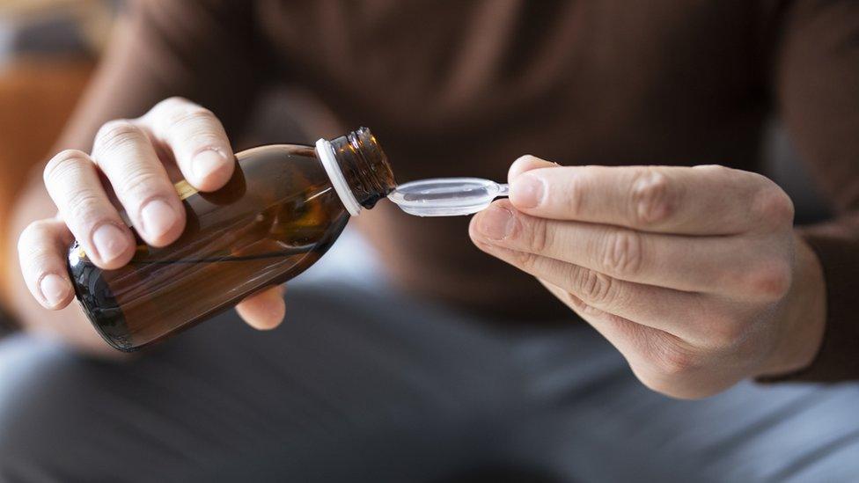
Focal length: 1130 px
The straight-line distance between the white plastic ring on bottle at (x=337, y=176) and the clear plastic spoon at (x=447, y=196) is 47 mm.
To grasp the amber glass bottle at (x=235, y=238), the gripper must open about 48 mm.
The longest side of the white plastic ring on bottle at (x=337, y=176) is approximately 31 mm.
